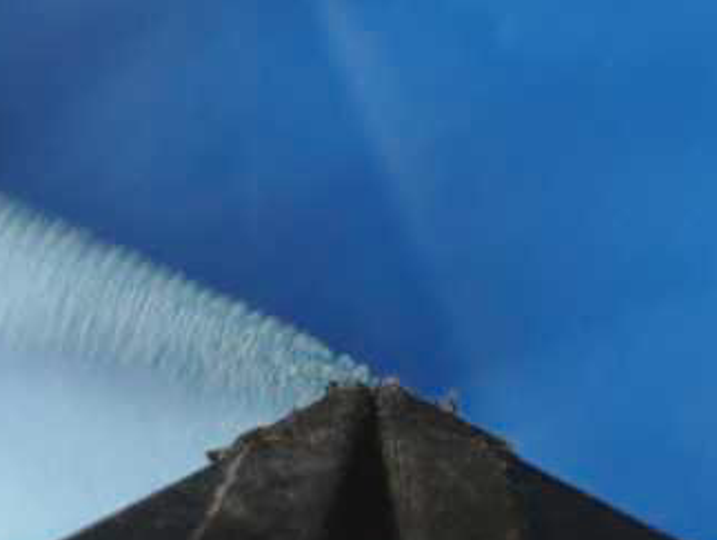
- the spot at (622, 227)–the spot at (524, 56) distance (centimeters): 5
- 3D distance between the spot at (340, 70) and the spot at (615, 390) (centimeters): 11
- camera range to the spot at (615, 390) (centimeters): 34
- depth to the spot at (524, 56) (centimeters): 37
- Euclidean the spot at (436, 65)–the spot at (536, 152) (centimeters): 3
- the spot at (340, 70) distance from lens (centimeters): 37
